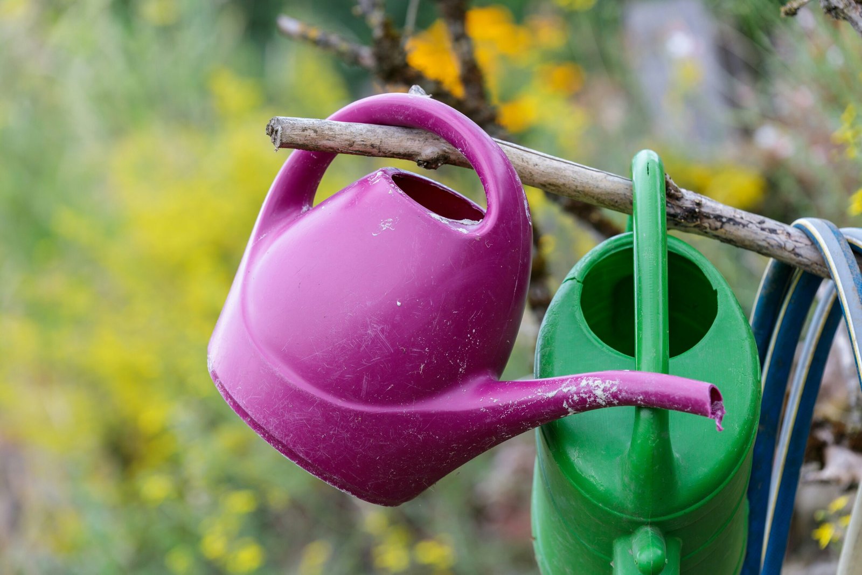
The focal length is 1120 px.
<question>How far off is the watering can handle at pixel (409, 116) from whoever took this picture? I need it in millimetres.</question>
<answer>Around 784 millimeters.</answer>
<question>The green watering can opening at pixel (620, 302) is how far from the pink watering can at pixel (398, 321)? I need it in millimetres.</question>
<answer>Around 259 millimeters.</answer>
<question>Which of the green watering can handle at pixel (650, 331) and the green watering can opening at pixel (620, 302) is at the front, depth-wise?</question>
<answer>The green watering can handle.</answer>
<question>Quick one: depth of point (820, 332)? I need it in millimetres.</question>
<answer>Around 907 millimeters.</answer>
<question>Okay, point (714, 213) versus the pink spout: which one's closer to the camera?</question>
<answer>The pink spout.</answer>
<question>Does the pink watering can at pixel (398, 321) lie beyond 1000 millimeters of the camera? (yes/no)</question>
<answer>No.</answer>
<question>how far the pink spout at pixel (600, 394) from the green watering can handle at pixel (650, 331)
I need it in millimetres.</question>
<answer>Around 58 millimeters.</answer>
